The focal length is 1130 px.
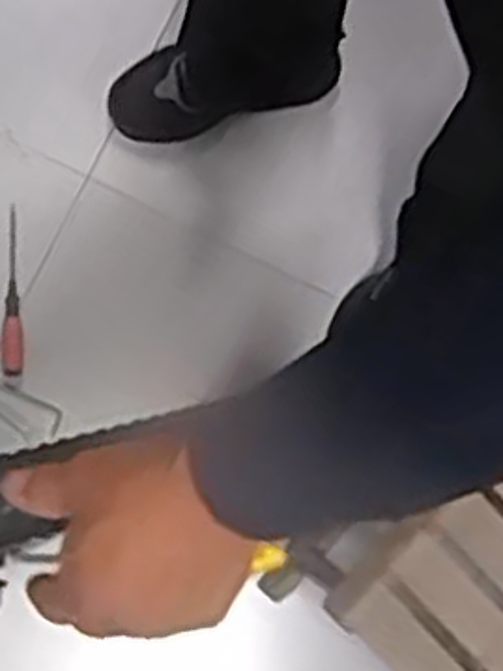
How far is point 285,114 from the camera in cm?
135.7

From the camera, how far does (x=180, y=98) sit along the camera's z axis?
4.226 feet

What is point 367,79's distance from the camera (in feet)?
4.380

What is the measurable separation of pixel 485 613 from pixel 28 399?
531 mm

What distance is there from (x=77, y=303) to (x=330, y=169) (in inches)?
13.18

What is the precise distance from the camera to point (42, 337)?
1.299 meters

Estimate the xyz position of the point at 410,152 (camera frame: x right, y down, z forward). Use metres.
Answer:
(0.178, -0.208, 1.289)

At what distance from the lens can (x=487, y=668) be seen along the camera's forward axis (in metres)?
1.083

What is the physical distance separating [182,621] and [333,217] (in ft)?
2.607

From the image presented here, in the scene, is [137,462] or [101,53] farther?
[101,53]

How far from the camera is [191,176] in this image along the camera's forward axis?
1354 millimetres

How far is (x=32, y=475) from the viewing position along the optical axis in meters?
0.598

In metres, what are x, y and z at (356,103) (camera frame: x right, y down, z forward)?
(0.124, -0.274, 1.336)

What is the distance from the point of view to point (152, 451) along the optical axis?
54.7 cm

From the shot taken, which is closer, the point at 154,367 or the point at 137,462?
the point at 137,462

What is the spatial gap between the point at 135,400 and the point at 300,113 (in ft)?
1.293

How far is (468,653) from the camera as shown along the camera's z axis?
108.6 centimetres

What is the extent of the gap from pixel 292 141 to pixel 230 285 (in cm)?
19.1

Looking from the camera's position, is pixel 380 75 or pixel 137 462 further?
pixel 380 75

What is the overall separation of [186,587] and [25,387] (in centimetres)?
76.7

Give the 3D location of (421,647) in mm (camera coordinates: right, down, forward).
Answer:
(149, 277, 1081)
